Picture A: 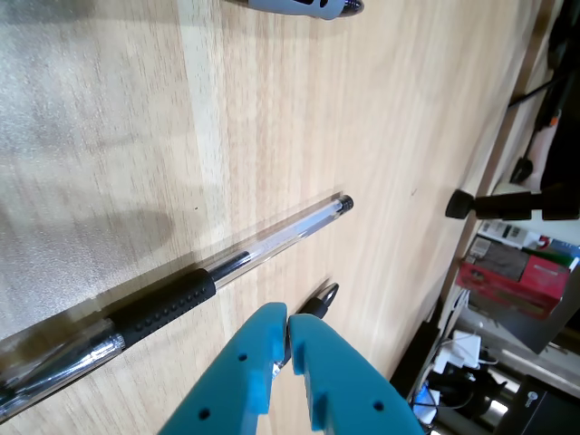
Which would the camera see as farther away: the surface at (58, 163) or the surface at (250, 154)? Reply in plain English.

The surface at (250, 154) lies farther out.

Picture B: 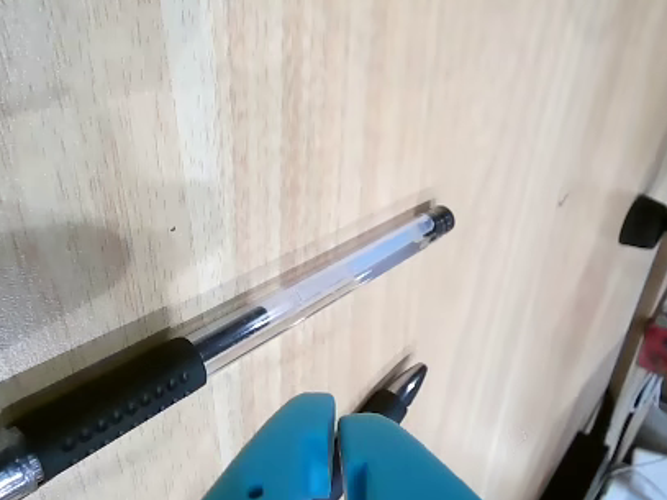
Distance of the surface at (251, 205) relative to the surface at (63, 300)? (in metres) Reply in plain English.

Just about 0.054m.

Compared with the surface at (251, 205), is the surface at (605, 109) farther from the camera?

yes

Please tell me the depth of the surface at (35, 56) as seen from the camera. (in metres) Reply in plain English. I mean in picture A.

About 0.078m.

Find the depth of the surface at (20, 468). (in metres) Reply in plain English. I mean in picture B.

Maybe 0.110m.

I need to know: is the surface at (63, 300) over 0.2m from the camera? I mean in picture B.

no

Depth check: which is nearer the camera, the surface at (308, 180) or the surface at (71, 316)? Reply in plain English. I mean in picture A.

The surface at (71, 316) is closer.

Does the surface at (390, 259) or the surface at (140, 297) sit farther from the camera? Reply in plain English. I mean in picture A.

That would be the surface at (390, 259).

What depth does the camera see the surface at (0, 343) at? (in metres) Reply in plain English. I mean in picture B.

It's 0.109m away.

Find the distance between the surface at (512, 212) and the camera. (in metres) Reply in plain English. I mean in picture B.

Estimated at 0.290m.

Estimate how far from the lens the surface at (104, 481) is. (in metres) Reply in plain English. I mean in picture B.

0.142m, roughly.

